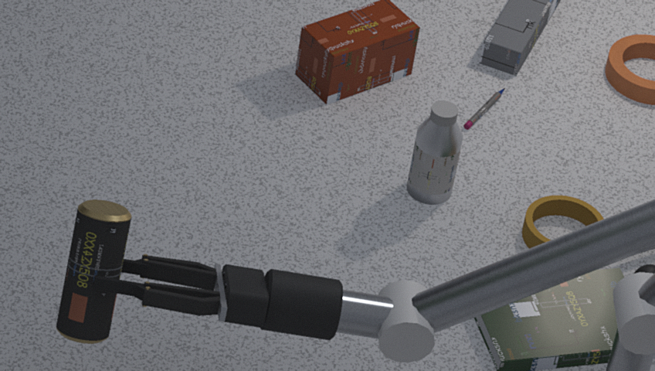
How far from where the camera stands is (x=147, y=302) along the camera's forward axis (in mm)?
2391

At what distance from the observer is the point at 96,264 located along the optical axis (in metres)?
2.401

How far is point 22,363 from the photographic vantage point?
8.323ft

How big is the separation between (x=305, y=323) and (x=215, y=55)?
2.012ft

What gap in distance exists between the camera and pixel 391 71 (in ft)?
9.695

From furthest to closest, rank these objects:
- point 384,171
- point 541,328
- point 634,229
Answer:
point 384,171 → point 541,328 → point 634,229

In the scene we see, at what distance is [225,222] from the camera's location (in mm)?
2740

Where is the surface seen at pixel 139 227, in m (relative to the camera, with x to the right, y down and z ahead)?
(-0.206, 0.046, 2.716)

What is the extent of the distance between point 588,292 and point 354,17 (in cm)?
46.8

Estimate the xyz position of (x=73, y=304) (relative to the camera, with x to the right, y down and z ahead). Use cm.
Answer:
(-24.7, 11.6, 241.6)

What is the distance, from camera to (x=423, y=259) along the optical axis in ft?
8.971

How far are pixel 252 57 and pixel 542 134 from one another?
0.358m

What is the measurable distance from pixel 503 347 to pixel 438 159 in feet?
0.837

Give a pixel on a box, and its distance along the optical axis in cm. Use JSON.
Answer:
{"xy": [357, 50], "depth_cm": 289.1}

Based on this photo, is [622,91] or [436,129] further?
[622,91]

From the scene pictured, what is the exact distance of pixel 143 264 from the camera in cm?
246.3

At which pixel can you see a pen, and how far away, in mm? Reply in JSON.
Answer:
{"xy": [483, 110], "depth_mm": 2936}

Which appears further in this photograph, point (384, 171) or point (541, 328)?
point (384, 171)

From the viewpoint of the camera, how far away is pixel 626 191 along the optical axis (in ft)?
9.406
